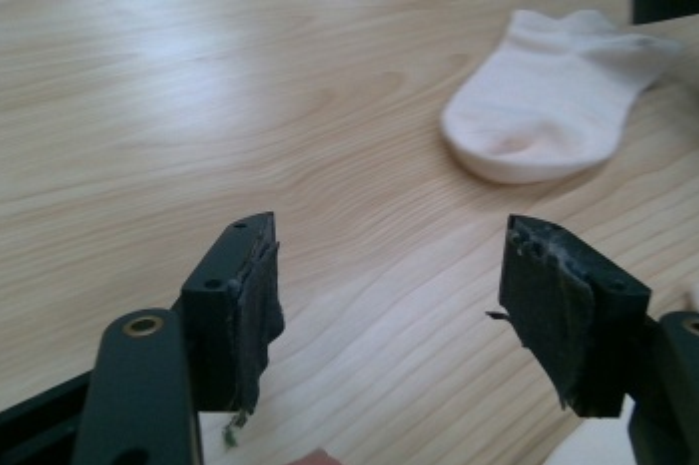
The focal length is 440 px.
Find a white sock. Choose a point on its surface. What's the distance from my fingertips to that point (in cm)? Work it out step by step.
Where the fingertips would meet: at (384, 268), depth ≈ 11.4 cm
White sock: at (534, 114), depth ≈ 21.4 cm
Ahead = object depth - fingertip depth = 21.4 - 11.4 = 10.0 cm
Right of the fingertips ≈ 8.3 cm
Down from the fingertips ≈ -7.0 cm
Total distance = √(ahead² + right² + down²) = √(10.0² + 8.3² + (-7.0)²) = 14.8 cm
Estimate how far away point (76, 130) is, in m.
0.173
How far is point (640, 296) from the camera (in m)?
0.069
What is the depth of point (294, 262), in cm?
15.6
